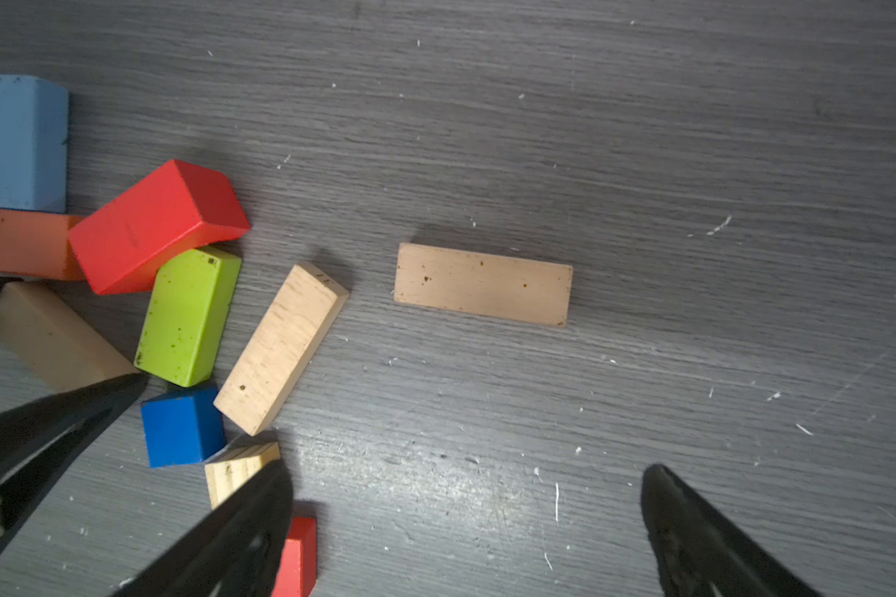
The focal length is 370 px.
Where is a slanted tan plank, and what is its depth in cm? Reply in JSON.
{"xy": [282, 347], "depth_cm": 16.6}
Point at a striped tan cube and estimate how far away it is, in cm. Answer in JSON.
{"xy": [237, 466], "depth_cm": 17.0}
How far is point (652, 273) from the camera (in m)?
0.158
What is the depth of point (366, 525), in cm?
17.8
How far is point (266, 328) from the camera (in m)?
0.167
